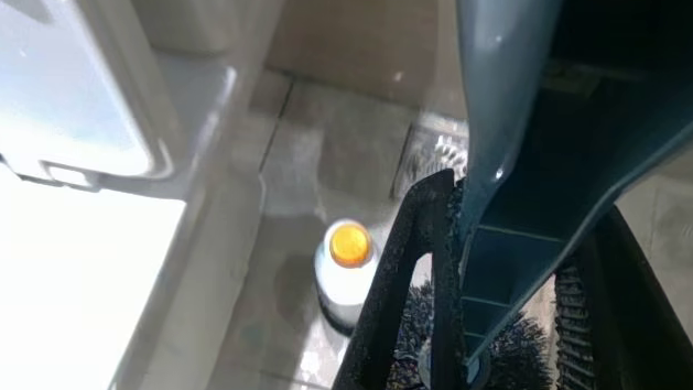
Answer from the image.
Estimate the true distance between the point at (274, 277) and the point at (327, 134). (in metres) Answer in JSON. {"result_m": 0.19}
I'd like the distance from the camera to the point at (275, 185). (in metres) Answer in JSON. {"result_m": 0.86}
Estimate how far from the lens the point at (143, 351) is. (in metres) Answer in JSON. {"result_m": 0.42}
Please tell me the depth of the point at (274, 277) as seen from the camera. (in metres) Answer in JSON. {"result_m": 0.82}
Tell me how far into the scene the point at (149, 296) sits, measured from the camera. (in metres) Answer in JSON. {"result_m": 0.40}
